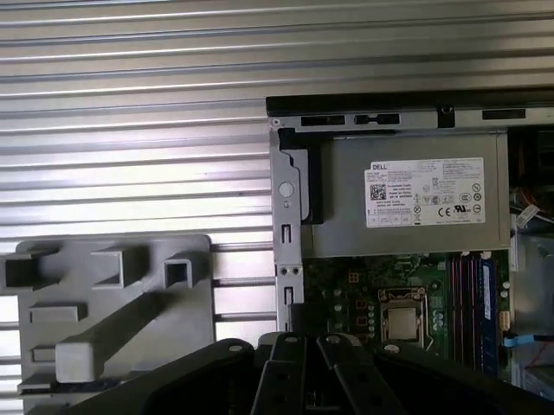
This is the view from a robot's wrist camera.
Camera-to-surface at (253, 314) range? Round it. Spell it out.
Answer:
fifteen inches
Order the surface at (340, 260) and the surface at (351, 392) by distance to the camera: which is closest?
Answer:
the surface at (351, 392)
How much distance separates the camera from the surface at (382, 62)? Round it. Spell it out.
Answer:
fourteen inches
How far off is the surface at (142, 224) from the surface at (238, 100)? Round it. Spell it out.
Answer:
seven inches
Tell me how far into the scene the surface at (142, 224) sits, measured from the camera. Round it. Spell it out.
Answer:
fifteen inches
